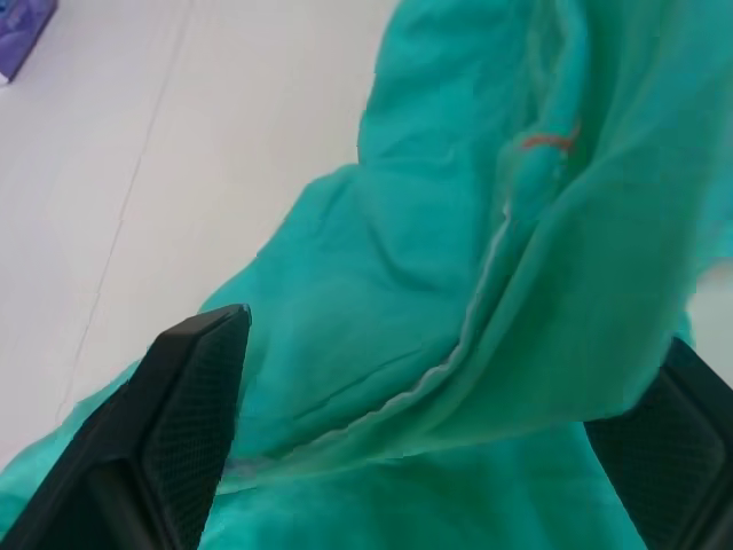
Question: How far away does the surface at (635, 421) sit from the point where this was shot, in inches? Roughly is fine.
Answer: about 3 inches

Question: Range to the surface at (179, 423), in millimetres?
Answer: about 66 millimetres

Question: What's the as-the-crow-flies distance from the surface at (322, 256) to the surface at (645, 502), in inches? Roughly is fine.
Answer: about 5 inches

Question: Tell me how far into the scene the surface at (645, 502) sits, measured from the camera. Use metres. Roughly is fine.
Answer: about 0.07 metres

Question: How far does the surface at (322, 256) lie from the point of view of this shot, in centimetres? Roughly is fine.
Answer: about 16 centimetres

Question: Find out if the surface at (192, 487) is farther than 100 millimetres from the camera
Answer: no

